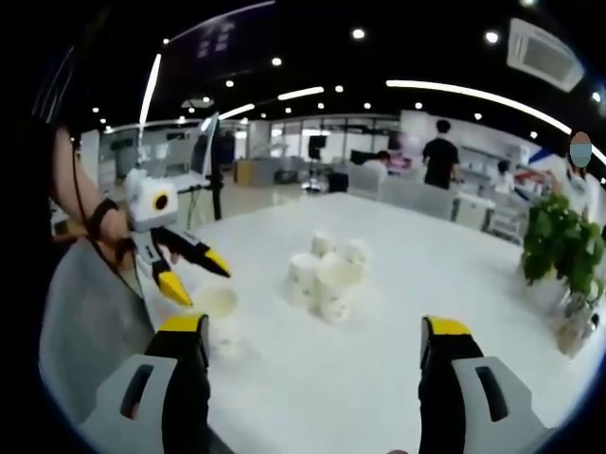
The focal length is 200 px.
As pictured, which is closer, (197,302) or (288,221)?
(197,302)

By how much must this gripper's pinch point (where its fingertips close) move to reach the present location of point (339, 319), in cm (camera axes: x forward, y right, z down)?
(17.3, 3.1, 8.7)

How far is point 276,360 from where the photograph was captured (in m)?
0.22

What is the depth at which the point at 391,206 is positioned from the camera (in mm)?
1074

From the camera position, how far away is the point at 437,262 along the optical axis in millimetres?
496

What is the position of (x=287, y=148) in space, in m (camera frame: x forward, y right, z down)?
(5.559, -0.763, -2.446)

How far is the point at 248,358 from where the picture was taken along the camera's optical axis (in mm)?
220

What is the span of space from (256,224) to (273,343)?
0.49 metres

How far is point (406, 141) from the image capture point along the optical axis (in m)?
2.72

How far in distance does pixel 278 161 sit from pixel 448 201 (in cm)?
521.7

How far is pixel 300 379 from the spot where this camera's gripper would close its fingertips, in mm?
151

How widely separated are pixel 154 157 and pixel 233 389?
6.54 m

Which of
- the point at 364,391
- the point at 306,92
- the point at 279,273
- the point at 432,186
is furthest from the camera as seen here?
the point at 306,92

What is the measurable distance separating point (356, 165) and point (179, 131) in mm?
5448

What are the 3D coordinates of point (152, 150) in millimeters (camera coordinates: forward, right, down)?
(4143, -4703, -2349)

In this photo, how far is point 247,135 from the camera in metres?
5.30

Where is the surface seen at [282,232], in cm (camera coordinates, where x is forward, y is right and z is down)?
(63.5, -9.7, 0.5)

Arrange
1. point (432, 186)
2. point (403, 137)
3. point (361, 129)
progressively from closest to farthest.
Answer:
point (432, 186) → point (403, 137) → point (361, 129)

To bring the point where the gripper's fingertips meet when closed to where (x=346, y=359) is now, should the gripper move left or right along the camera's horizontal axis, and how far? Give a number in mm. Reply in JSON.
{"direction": "right", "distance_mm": 33}

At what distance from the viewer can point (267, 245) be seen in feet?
1.77

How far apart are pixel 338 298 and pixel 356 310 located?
7.9 centimetres

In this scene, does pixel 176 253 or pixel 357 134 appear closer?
pixel 176 253

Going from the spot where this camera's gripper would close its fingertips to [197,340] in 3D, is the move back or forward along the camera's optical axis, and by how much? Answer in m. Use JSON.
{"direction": "back", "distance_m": 0.055}

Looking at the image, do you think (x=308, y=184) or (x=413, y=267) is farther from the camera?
(x=308, y=184)

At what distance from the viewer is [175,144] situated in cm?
453.7

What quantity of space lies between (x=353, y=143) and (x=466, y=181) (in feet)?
10.84

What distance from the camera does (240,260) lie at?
455 mm
